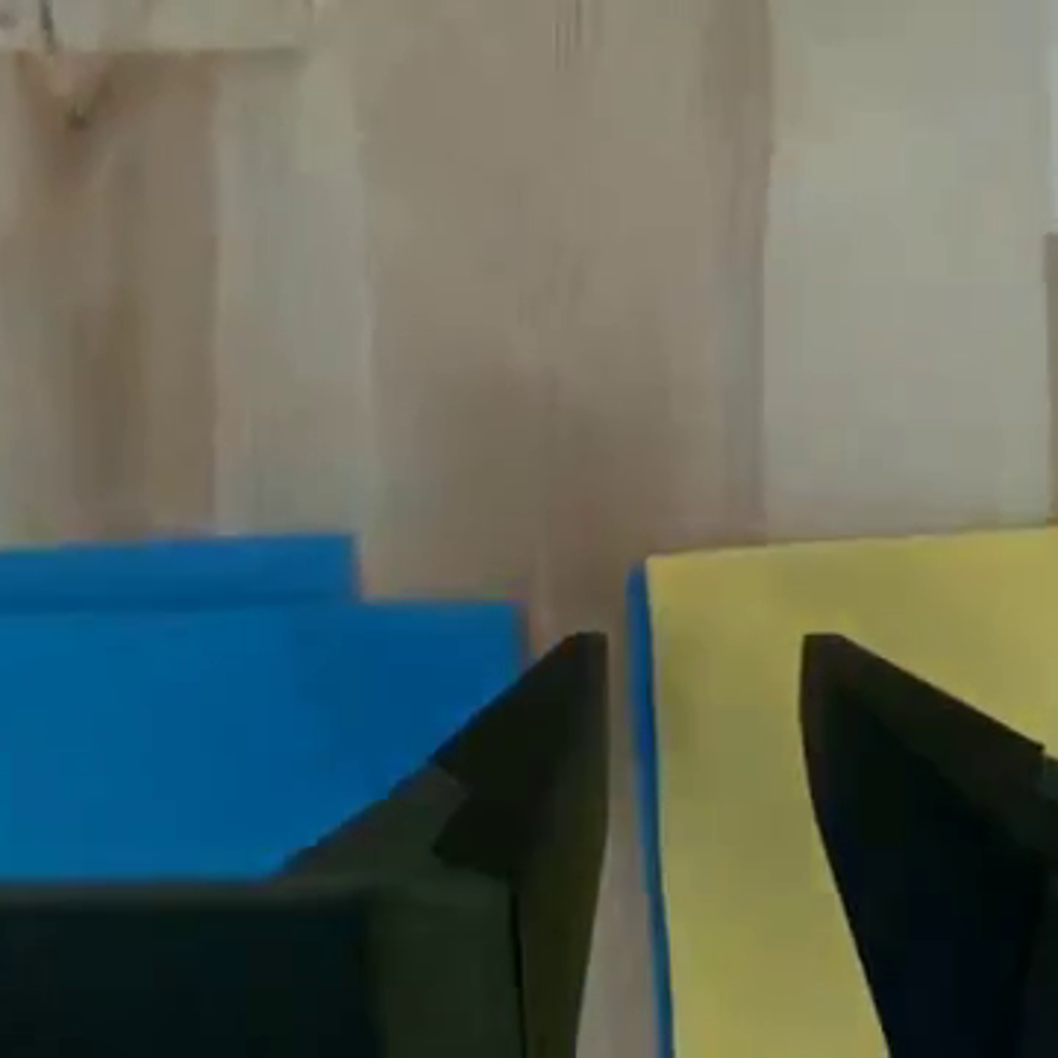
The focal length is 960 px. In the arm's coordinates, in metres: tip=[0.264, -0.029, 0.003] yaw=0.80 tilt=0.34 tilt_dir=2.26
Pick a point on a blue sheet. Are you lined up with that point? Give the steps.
Blue sheet: pixel (36, 692)
Going straight down, the gripper lands at: (703, 684)
Error right in the picture: about -0.079 m
Error up in the picture: about 0.000 m
Picture right, in the arm's axes = (cos(yaw), sin(yaw)) = (cos(0.80), sin(0.80)) = (0.697, 0.717)
Picture up, in the arm's axes = (-sin(yaw), cos(yaw)) = (-0.717, 0.697)
Move = error right * picture right + error up * picture up = -0.079 * (0.697, 0.717) + 0.000 * (-0.717, 0.697) = (-0.055, -0.057) m
Goal = tip + move = (0.264, -0.029) + (-0.055, -0.057) = (0.209, -0.086) m
Length of the move = sqrt((-0.055)^2 + (-0.057)^2) = 0.079 m
Lined up (within 0.02 m)? 0.079 >= 0.02, so no
